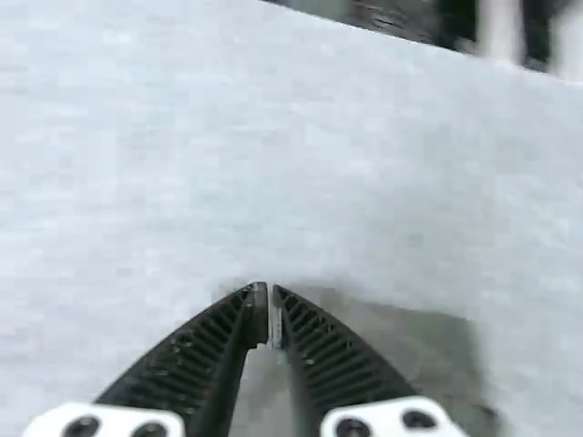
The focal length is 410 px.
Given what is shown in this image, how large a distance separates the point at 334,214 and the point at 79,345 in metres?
0.19

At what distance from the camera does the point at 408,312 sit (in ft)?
0.95

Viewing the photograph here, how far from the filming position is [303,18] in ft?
1.04

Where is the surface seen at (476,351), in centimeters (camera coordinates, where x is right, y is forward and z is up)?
(13.7, 29.2, -9.6)

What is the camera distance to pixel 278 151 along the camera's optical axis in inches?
11.75

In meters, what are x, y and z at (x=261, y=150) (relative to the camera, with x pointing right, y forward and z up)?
(-0.014, 0.297, 0.046)

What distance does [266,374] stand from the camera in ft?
0.89

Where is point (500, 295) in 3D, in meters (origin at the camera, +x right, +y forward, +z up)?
(0.158, 0.301, -0.058)

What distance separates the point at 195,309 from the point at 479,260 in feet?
0.67

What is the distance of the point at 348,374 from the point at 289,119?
24.0cm

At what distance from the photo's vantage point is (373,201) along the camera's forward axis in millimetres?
301

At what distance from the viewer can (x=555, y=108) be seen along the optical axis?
1.091ft

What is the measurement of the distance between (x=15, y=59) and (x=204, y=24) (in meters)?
0.13

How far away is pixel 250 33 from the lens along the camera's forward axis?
0.31 m

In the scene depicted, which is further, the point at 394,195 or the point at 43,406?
the point at 394,195

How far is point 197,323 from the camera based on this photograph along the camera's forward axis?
0.11 meters

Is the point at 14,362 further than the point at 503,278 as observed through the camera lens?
No

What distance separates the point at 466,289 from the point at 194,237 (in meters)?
0.20

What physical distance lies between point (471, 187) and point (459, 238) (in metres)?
0.04

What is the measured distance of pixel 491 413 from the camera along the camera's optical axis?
286mm
